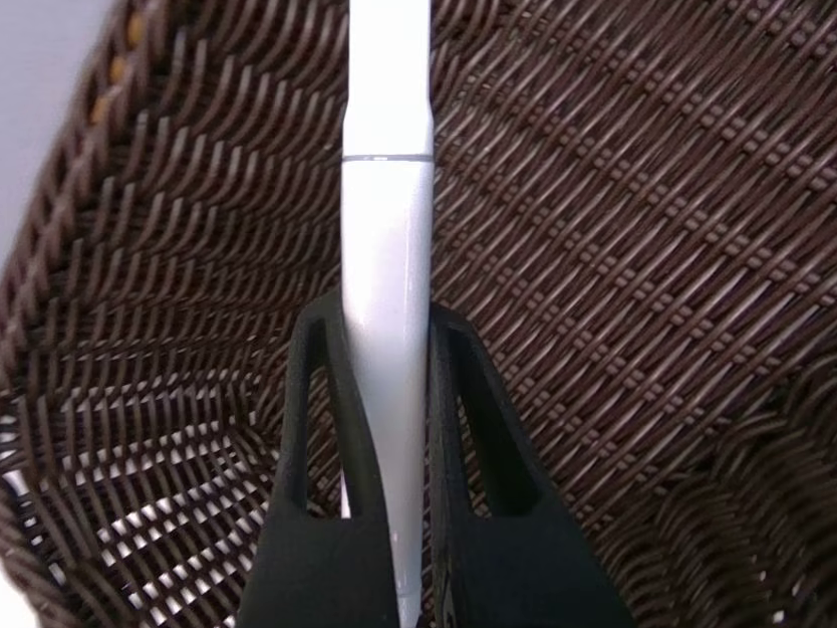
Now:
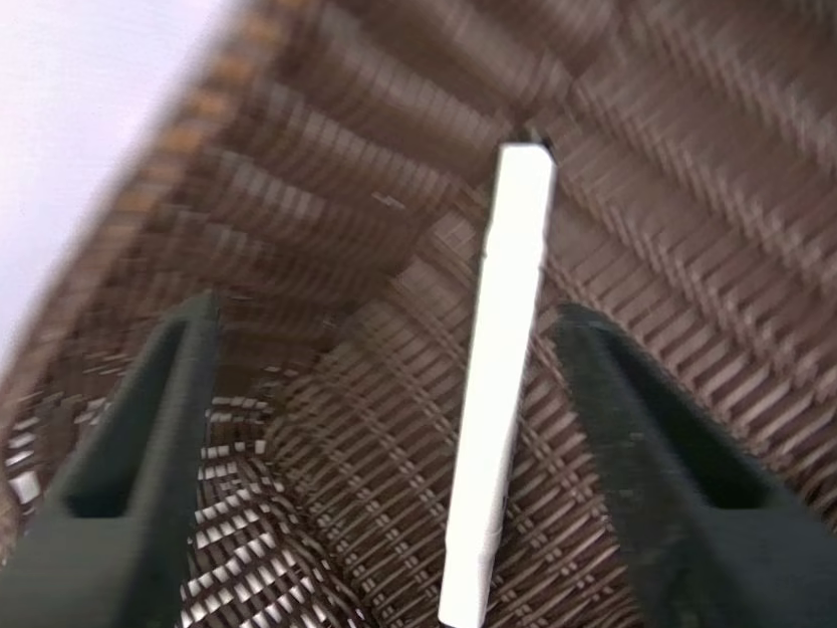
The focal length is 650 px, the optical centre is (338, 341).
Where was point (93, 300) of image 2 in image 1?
[50, 287]
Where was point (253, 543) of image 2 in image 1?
[254, 513]
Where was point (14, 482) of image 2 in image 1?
[8, 477]
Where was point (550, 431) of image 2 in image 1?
[535, 367]
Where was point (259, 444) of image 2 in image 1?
[251, 415]
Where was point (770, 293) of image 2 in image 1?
[745, 196]
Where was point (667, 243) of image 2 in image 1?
[634, 157]
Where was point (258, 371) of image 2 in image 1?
[239, 341]
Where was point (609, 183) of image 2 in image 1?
[568, 101]
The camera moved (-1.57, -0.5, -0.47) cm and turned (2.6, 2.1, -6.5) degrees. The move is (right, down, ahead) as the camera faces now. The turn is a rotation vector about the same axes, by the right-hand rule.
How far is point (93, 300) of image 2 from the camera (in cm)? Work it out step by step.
Match in image 1: (50, 287)
Lens distortion: small
Corrected for the turn = (50, 287) rotated by (-2.6, -2.1, 6.5) degrees = (29, 282)
Shift in x = 29 − 93 = -64 px
Pixels from centre = 29 − 338 = -309 px
Depth = (focal length × move right − pixels from centre × move ahead) ÷ shift = (650 × (-1.57) − (-309) × (-0.47)) ÷ (-64) = (-1020.5 − 145.23) ÷ (-64) = -1165.73 ÷ (-64) = 18.2 cm
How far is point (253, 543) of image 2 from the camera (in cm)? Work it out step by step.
Match in image 1: (254, 513)
Lens distortion: small
Corrected for the turn = (254, 513) rotated by (-2.6, -2.1, 6.5) degrees = (207, 534)
Shift in x = 207 − 253 = -46 px
Pixels from centre = 207 − 338 = -131 px
Depth = (focal length × move right − pixels from centre × move ahead) ÷ shift = (650 × (-1.57) − (-131) × (-0.47)) ÷ (-46) = (-1020.5 − 61.57) ÷ (-46) = -1082.07 ÷ (-46) = 23.5 cm
